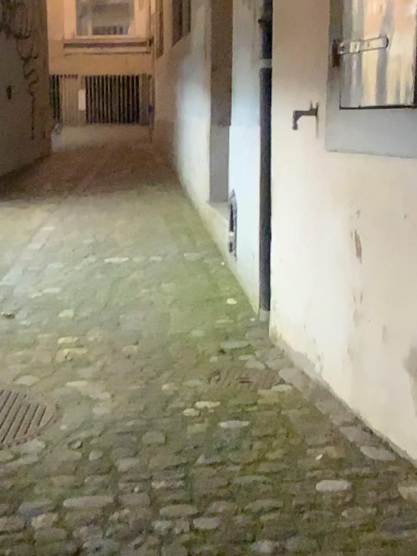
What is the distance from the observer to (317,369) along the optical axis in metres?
3.64

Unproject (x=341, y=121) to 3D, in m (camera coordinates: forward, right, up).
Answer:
(3.25, 0.42, 0.49)

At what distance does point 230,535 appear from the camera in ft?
8.20

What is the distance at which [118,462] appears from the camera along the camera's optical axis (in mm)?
2933

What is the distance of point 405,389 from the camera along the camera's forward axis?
2929mm

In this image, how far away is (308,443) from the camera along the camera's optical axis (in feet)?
10.1

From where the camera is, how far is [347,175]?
3.29 metres

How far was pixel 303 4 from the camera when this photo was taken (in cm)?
363

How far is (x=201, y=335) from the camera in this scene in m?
4.13

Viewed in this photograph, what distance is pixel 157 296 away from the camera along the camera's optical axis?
15.4ft
